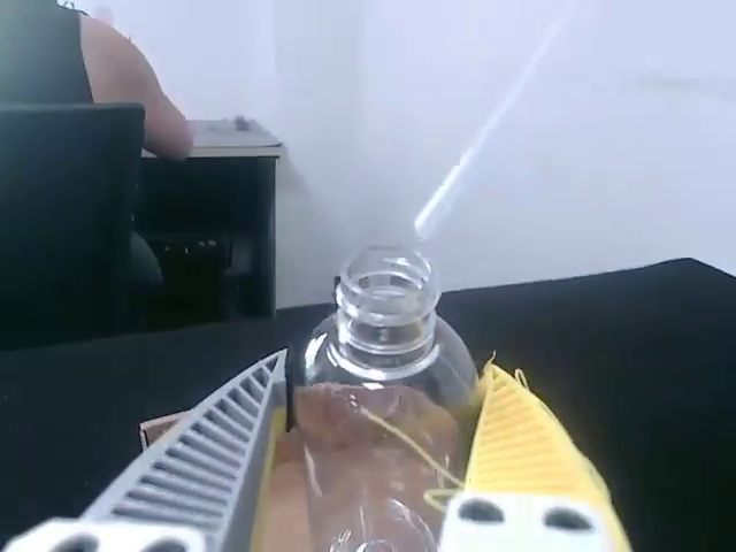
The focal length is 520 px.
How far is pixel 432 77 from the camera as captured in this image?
1.238 metres

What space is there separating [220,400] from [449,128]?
3.890ft

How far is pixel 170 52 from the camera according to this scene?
172.0 cm

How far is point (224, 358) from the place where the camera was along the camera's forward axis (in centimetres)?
43.9

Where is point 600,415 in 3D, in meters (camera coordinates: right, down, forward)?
(0.187, 0.112, 0.400)

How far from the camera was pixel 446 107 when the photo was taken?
3.972 feet

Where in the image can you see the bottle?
(385,346)

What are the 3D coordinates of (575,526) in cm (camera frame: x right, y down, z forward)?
(3.2, 3.8, 7.7)

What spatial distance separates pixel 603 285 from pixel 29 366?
611 millimetres

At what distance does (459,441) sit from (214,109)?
183.4 centimetres

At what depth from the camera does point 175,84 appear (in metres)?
1.755

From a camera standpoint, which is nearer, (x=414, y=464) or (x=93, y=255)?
(x=414, y=464)

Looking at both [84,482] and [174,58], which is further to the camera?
[174,58]

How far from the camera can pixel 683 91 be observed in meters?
0.728

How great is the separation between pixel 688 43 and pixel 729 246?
284 mm

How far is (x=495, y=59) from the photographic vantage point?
1.060 meters

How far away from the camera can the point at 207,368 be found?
0.424m

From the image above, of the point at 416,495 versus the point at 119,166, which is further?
the point at 119,166

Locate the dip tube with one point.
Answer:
(483, 131)
